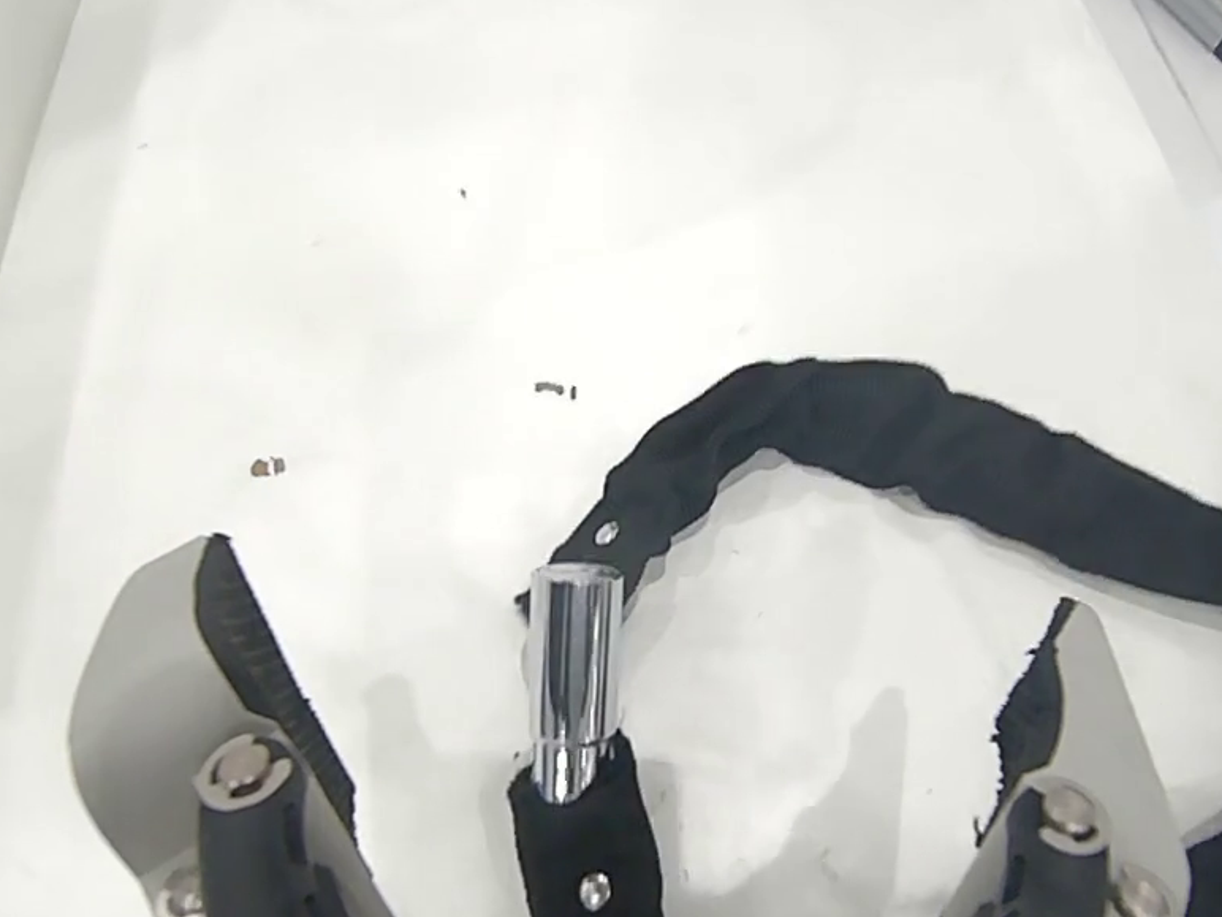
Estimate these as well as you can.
The distance from the camera to the table at [640, 32] comes out to 257 millimetres.
The physical width of the polished metal cylinder at [573, 689] comes out to 18 millimetres.
The distance between the lens and the polished metal cylinder at [573, 689] is 151 millimetres.
A ruler laid along the polished metal cylinder at [573, 689] would read about 49 millimetres.
